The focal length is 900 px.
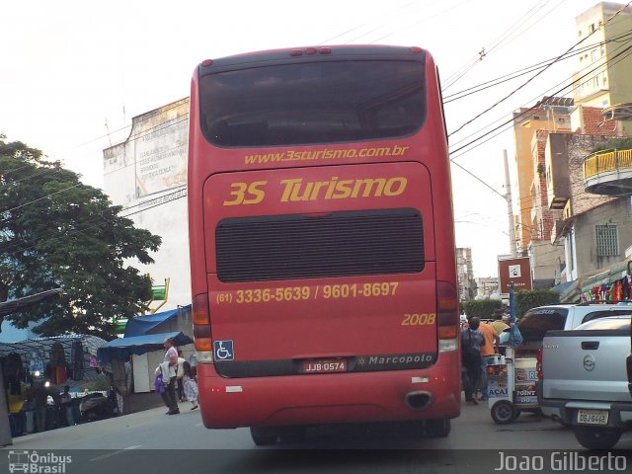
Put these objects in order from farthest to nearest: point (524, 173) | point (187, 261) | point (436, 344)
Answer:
1. point (524, 173)
2. point (187, 261)
3. point (436, 344)

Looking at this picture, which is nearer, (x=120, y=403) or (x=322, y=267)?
(x=322, y=267)

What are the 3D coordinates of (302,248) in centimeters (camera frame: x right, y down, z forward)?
(-13, 11, 905)

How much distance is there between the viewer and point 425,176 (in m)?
9.08

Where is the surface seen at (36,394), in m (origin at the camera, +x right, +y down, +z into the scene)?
(-8.29, 4.67, 26.59)

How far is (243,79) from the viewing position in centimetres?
944

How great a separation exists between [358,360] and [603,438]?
3.16 m

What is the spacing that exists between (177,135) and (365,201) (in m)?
56.0

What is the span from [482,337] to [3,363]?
43.6 ft

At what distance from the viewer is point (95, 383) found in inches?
1734

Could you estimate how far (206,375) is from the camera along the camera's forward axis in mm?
9109

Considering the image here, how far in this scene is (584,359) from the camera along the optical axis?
377 inches

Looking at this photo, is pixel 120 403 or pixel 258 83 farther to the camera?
pixel 120 403

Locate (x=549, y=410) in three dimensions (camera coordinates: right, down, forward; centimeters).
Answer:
(266, 197, 1021)

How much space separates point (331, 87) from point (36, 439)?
14.7m

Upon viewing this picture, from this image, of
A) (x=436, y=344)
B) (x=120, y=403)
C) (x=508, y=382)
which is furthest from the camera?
(x=120, y=403)

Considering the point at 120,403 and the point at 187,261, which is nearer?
the point at 120,403

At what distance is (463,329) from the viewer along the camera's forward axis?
1791 cm

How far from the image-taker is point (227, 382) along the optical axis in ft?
29.7

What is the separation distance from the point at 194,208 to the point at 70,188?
1139 inches

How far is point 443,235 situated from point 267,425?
263cm

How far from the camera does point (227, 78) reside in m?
9.47

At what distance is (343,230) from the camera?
9.05m
